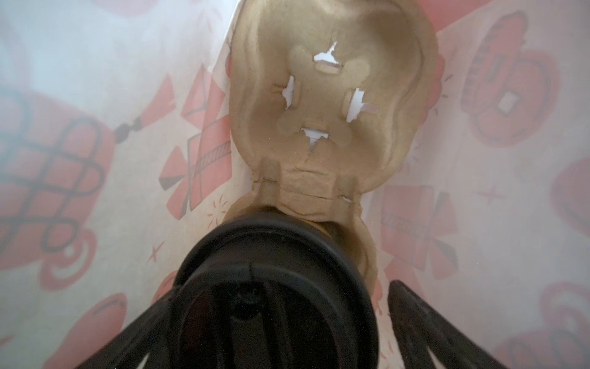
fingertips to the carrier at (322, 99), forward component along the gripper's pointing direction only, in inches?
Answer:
3.1
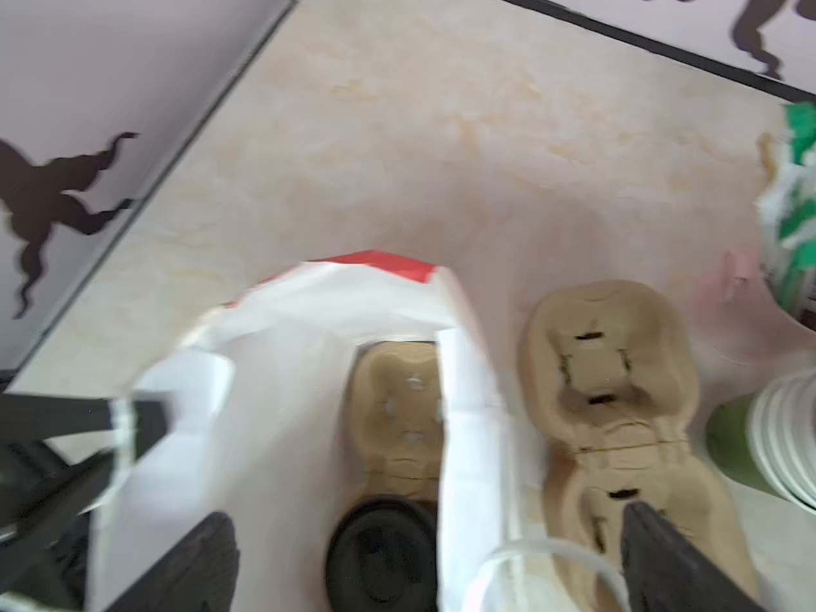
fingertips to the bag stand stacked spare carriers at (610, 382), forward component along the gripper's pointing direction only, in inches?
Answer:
8.3
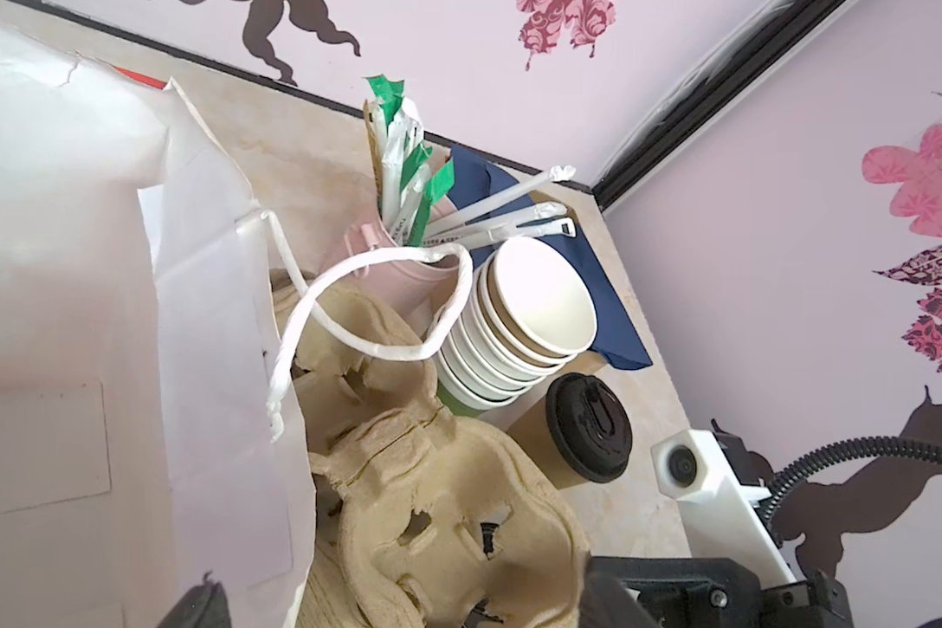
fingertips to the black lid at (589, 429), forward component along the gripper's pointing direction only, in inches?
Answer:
12.7
